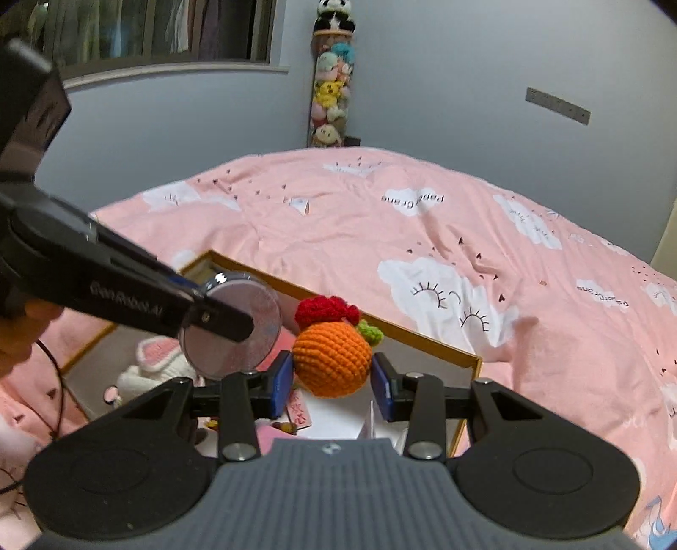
How far apart are point (455, 180) and the crochet orange at (332, 360) in real space, point to point? No need to be exact. Reply in plain English. The estimated distance from the crochet orange at (332, 360) to point (455, 180) is 0.75 meters.
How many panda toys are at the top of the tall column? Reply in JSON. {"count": 1}
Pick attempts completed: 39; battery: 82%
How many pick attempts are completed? 39 pick attempts
Along the viewing direction, how far away is point (336, 212)? No need to be exact. Reply in plain English. The distance between the lens and point (336, 212) is 0.60 meters.
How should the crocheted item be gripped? Squeeze it gently around its round body, so the yarn isn't crushed or snagged.
is the crochet orange at (332, 360) nearer to camera compared to point (412, 129) yes
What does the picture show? A gripper holds an orange crocheted ball with a red top over a gold-edged box of small items on a bed with pink covers, while another gripper reaches in from the left.
